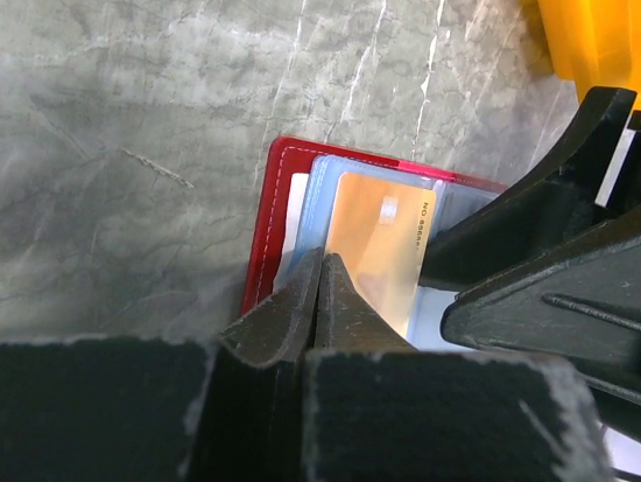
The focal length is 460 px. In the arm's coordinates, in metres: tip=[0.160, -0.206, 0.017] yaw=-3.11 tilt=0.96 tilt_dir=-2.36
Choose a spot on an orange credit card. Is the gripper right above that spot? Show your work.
Orange credit card: at (380, 228)
Spot straight below the gripper: (301, 250)
Gap right in the picture ≈ 0.032 m
Gap up in the picture ≈ 0.002 m
Picture right, in the arm's axes = (cos(yaw), sin(yaw)) = (cos(-3.11), sin(-3.11)) = (-1.000, -0.032)
Picture up, in the arm's axes = (-sin(yaw), cos(yaw)) = (0.032, -1.000)
Move = gap right * picture right + gap up * picture up = 0.032 * (-1.000, -0.032) + 0.002 * (0.032, -1.000) = (-0.032, -0.003) m
Target = tip + move = (0.160, -0.206) + (-0.032, -0.003) = (0.128, -0.209) m
Length of the move = sqrt((-0.032)^2 + (-0.003)^2) = 0.032 m
Lined up (within 0.02 m)? 0.032 >= 0.02, so no
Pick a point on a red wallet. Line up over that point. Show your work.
Red wallet: at (291, 155)
Spot straight below the gripper: (301, 250)
Gap right in the picture ≈ -0.004 m
Gap up in the picture ≈ 0.034 m
Picture right, in the arm's axes = (cos(yaw), sin(yaw)) = (cos(-3.11), sin(-3.11)) = (-1.000, -0.032)
Picture up, in the arm's axes = (-sin(yaw), cos(yaw)) = (0.032, -1.000)
Move = gap right * picture right + gap up * picture up = -0.004 * (-1.000, -0.032) + 0.034 * (0.032, -1.000) = (0.005, -0.034) m
Target = tip + move = (0.160, -0.206) + (0.005, -0.034) = (0.165, -0.240) m
Length of the move = sqrt(0.005^2 + (-0.034)^2) = 0.034 m
Lined up already (within 0.02 m)? 0.034 >= 0.02, so no
